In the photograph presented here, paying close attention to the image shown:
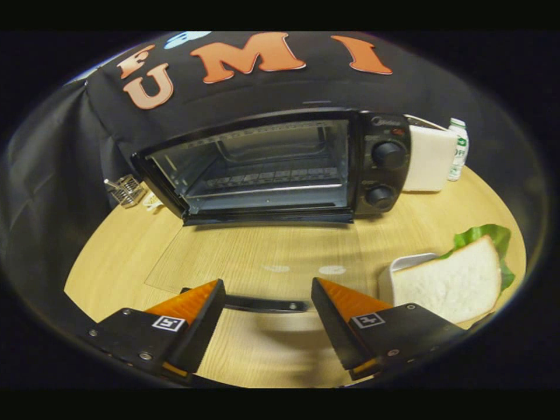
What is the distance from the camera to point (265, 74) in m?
0.448

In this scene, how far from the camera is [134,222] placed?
1.394ft

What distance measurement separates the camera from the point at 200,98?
0.530 meters

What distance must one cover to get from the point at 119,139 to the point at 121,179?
449 mm

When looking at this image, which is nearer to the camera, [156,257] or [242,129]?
[242,129]

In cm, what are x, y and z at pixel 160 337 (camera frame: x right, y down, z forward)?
(-5.0, 6.3, 5.1)

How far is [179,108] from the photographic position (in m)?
0.561

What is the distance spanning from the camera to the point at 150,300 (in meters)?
0.226

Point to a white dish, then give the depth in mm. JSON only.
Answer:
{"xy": [397, 265], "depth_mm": 181}

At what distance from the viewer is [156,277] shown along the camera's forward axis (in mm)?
262

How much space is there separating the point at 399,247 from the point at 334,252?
98 mm

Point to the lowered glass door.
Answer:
(262, 256)

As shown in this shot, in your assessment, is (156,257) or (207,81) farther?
(207,81)

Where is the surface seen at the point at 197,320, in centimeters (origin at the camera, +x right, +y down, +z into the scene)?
(-4.3, 6.8, 7.9)

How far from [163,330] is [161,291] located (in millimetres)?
244

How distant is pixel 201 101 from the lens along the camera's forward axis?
0.539m

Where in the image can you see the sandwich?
(458, 280)

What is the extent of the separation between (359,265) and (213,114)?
69.6 centimetres

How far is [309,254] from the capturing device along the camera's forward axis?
255mm

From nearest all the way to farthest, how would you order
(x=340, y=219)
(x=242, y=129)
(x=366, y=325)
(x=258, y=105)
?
(x=366, y=325) → (x=242, y=129) → (x=340, y=219) → (x=258, y=105)
